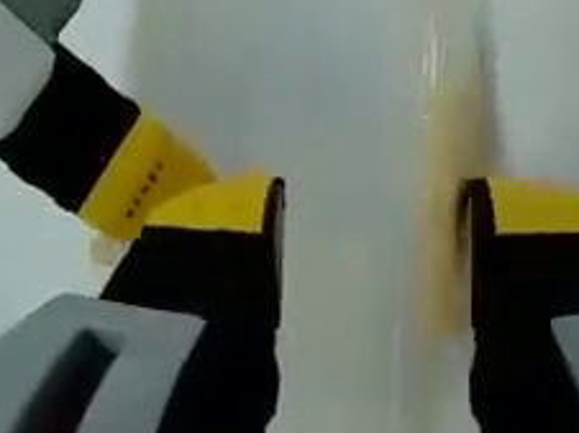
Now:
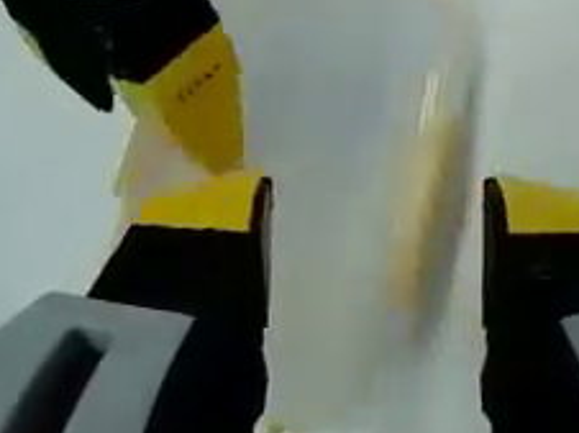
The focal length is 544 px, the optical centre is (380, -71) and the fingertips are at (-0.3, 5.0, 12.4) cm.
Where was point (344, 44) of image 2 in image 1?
[315, 14]
